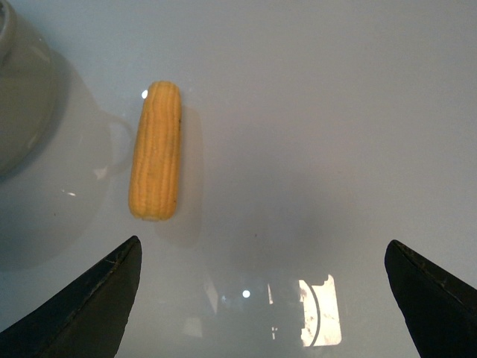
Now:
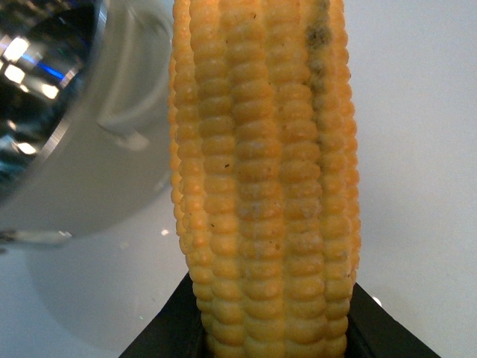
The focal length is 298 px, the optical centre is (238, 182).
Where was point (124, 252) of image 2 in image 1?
[23, 191]
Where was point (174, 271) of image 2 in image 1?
[63, 189]
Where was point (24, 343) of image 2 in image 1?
out of view
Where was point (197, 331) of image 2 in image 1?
on the gripper
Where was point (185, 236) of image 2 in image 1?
moved
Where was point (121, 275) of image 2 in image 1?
[24, 207]
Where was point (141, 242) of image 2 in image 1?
[35, 179]
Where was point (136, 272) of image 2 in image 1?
[35, 201]
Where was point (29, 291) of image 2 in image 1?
out of view
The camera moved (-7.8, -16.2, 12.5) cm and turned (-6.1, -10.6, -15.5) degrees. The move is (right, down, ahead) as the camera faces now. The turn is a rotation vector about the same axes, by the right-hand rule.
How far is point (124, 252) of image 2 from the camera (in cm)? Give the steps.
Same point in image 1: (23, 191)
Lens distortion: small
Corrected for the turn = (23, 191) rotated by (6.1, 10.6, 15.5) degrees = (104, 115)
Disparity in y = 115 - 252 = -137 px
Pixels from centre = 115 - 182 = -67 px
Depth = (focal length * move down - pixels from centre * move ahead) / disparity = (298 * (-16.2) - (-67) * 12.5) / (-137) = (-4827.6 - (-837.5)) / (-137) = -3990.1 / (-137) = 29.1 cm
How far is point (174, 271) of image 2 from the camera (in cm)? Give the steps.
Same point in image 1: (63, 189)
Lens distortion: small
Corrected for the turn = (63, 189) rotated by (6.1, 10.6, 15.5) degrees = (137, 122)
Disparity in y = 122 - 271 = -149 px
Pixels from centre = 122 - 182 = -60 px
Depth = (focal length * move down - pixels from centre * move ahead) / disparity = (298 * (-16.2) - (-60) * 12.5) / (-149) = (-4827.6 - (-750)) / (-149) = -4077.6 / (-149) = 27.4 cm
